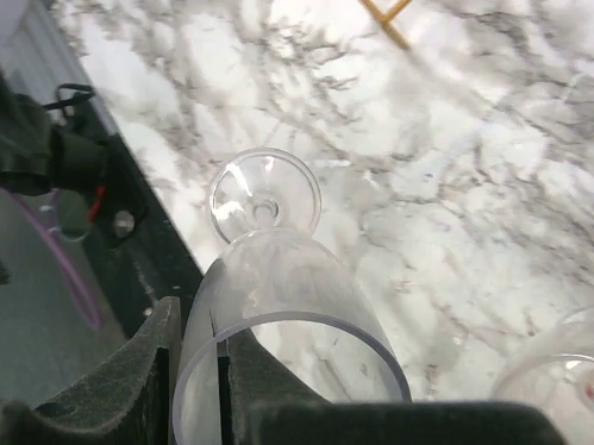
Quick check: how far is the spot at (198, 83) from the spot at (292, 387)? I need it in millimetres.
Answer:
459 millimeters
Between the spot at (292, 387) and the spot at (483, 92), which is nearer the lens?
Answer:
The spot at (292, 387)
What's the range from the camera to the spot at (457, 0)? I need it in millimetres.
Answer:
379 millimeters
